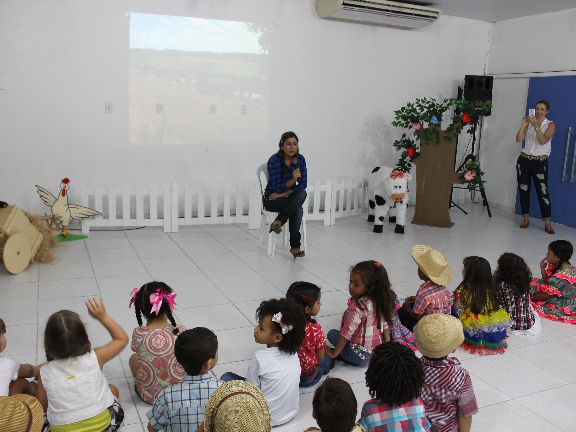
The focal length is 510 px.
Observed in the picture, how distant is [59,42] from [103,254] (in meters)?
2.29

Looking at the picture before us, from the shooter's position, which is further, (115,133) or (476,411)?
(115,133)

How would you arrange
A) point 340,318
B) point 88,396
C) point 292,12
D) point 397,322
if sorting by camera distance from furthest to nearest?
point 292,12 > point 340,318 > point 397,322 > point 88,396

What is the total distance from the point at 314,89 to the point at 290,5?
1.02 m

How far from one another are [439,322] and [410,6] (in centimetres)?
538

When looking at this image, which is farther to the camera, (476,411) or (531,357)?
(531,357)

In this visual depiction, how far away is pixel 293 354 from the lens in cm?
218

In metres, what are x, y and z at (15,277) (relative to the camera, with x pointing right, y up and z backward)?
(-2.12, -0.48, -3.89)

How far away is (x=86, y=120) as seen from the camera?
5.34 metres

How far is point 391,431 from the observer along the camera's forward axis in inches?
66.9

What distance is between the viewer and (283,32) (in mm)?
6067

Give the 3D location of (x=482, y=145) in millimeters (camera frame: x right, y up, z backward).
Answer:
(2895, 1046, -7656)

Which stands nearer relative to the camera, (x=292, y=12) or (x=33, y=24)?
(x=33, y=24)

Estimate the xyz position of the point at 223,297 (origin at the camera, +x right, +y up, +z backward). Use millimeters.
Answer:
(-469, -590, -3655)

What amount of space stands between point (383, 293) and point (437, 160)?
12.7ft

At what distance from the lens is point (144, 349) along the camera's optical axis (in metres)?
2.19

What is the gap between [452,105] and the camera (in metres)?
7.19

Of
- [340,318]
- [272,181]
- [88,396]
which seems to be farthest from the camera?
[272,181]

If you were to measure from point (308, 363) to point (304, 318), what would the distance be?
1.35ft

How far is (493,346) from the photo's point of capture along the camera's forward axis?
118 inches

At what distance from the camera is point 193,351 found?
179 cm

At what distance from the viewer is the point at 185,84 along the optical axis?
569cm

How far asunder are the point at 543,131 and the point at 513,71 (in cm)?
149
